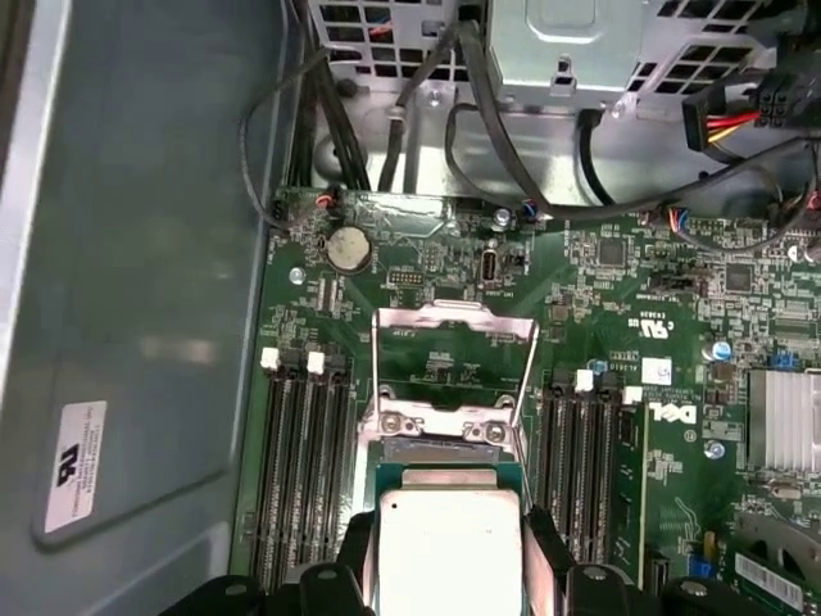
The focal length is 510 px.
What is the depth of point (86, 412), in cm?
12.9
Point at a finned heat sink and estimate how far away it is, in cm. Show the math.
Position in the image: (784, 419)
Edges: (783, 371), (783, 470)
Apparent span = 470 - 371 = 99 px
Actual span ~ 4.2 cm
Depth = focal length * actual span / apparent span = 510 * 4.2 / 99 = 21.6 cm
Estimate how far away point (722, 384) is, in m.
0.23
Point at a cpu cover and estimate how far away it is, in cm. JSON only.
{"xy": [454, 318], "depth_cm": 22.9}
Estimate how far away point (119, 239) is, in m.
0.14
